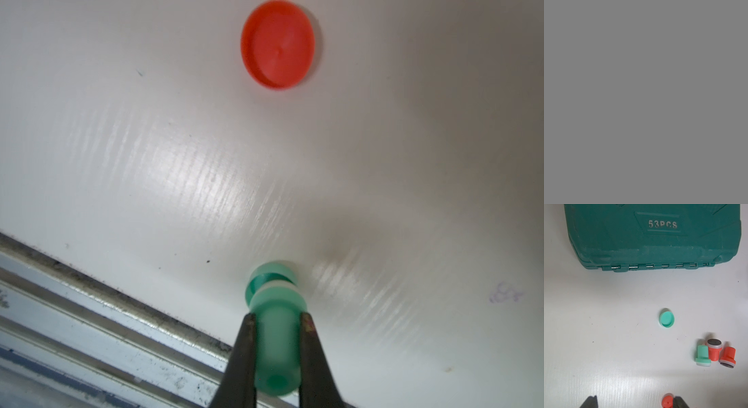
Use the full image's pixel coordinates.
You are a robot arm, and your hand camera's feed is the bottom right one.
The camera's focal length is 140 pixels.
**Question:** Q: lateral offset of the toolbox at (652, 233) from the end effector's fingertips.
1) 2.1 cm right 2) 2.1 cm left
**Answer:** 1

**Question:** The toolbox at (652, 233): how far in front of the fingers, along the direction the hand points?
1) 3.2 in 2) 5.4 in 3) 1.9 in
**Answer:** 2

